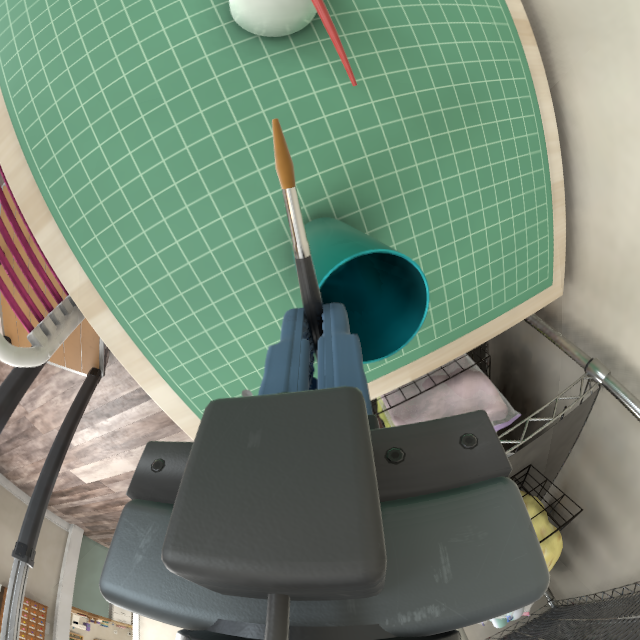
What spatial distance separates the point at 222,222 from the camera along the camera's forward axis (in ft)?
0.894

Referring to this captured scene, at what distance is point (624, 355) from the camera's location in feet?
1.105

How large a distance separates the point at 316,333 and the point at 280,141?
0.089 metres

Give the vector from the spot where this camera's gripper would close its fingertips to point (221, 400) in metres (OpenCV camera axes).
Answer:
(-0.018, 0.011, -0.101)

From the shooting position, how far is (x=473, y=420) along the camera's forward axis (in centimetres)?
6.7

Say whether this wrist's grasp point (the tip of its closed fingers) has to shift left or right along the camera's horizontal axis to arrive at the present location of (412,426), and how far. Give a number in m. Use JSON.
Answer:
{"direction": "right", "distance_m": 0.023}

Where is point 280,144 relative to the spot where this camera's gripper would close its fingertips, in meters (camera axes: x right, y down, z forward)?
(-0.014, -0.072, -0.053)

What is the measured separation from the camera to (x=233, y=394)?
1.227ft

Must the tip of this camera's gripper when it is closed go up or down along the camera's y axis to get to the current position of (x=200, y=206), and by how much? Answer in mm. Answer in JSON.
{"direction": "up", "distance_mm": 110}

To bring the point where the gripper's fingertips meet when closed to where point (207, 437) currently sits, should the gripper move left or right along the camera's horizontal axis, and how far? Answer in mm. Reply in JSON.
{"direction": "left", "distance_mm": 19}

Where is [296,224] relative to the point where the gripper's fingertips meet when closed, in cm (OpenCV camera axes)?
(-0.9, -4.4, -3.6)

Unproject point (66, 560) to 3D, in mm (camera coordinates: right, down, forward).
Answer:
(-2366, 2245, 1528)

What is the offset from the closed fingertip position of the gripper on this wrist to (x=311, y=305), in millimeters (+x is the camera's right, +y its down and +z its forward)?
(-3, -11, -17)

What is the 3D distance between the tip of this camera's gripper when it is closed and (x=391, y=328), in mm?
84

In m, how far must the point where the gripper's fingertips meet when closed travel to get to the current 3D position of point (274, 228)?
0.164

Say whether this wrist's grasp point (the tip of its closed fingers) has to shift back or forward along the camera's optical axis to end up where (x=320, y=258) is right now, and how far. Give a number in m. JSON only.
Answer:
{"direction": "forward", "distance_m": 0.035}

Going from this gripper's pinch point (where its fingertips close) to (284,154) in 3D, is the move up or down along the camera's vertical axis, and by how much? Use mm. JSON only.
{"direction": "up", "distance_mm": 68}

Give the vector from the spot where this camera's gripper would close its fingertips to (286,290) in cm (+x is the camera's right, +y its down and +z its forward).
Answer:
(-3.4, -3.5, 16.3)
